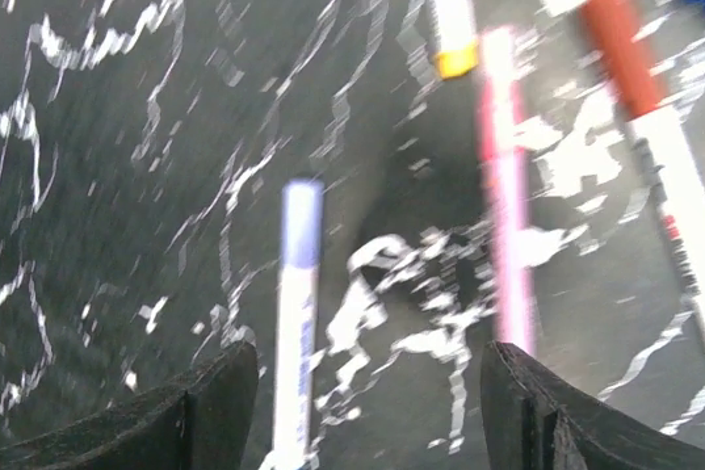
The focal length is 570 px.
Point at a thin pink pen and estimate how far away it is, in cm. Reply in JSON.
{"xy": [507, 215], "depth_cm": 18.9}
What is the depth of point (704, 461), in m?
0.07
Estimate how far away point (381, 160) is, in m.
0.20
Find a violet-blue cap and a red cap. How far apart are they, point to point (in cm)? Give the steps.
Violet-blue cap: pixel (301, 226), depth ~ 20.5 cm
Red cap: pixel (619, 29), depth ~ 17.0 cm
Offset in the image plane ~ 11.5 cm
Depth offset = 20.5 - 17.0 = 3.5 cm
Straight-line distance = sqrt(offset in the image plane**2 + depth offset**2) = sqrt(11.5**2 + 3.5**2) = 12.0 cm
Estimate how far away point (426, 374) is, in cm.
22.1
